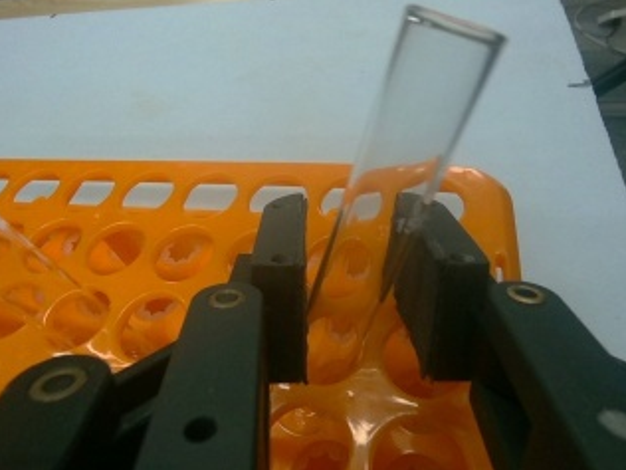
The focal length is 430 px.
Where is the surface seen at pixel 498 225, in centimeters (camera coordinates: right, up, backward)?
(4.9, 0.3, -11.3)

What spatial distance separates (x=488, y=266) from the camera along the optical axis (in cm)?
7.4

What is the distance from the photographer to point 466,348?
7.7cm

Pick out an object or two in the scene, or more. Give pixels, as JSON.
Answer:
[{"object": "clear glass test tube", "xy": [407, 161]}]

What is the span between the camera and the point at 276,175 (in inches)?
5.45

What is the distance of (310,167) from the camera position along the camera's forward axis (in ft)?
0.455

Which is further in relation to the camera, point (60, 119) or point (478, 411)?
point (60, 119)

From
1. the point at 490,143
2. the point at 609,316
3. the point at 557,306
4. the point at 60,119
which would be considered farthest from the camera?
the point at 60,119

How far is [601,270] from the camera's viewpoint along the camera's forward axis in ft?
0.494

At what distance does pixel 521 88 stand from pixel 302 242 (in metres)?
0.192

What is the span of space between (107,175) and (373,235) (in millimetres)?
109

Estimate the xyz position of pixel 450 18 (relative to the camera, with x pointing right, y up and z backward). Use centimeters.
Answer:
(8.7, 13.7, -26.9)

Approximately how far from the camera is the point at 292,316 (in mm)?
76

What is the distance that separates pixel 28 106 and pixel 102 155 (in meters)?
0.097

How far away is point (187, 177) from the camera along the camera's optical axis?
0.473 ft

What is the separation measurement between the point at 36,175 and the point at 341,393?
14.1cm

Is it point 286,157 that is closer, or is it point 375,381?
point 375,381

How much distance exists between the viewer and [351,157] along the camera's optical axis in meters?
0.207
